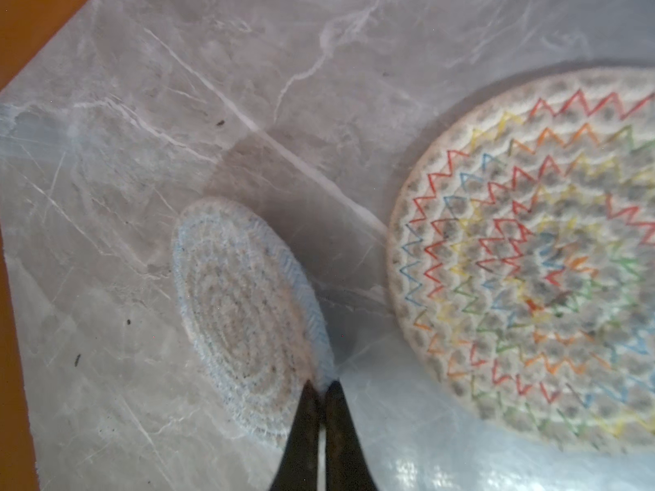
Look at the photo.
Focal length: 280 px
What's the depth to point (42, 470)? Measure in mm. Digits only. 254
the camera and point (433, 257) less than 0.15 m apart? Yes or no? yes
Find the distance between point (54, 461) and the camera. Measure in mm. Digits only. 243
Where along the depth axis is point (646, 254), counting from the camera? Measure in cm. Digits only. 7.6
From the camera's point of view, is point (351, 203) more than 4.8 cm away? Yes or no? yes
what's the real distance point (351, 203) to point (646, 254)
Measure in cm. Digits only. 8.8
